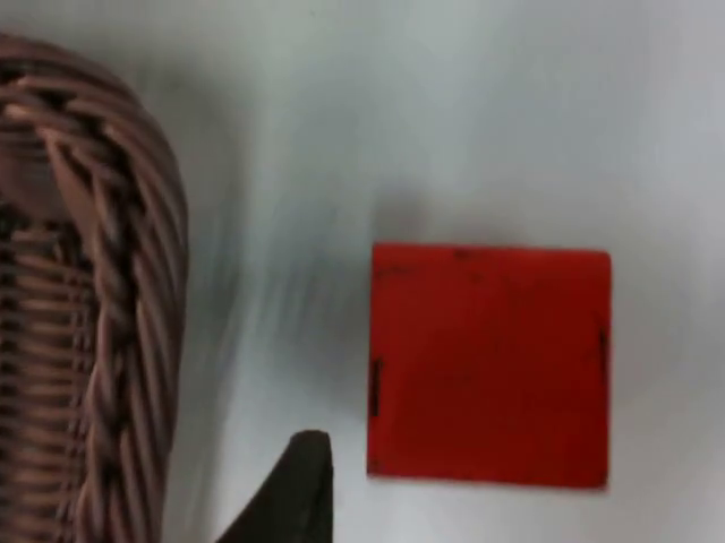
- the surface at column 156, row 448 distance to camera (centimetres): 13
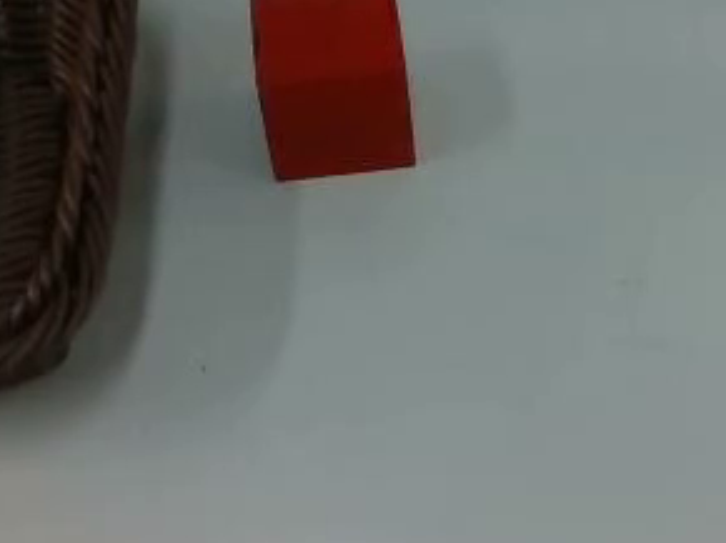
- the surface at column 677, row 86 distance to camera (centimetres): 54
